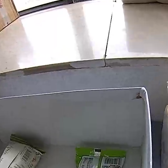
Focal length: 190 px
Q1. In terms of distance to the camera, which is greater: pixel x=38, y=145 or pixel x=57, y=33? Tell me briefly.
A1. Probably pixel x=57, y=33.

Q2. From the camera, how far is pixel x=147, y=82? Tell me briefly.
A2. That's 282 mm.

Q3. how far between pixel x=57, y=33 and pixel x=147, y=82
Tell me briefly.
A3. Straight line: 251 mm.

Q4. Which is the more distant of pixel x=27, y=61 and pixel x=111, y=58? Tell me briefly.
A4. My answer is pixel x=27, y=61.

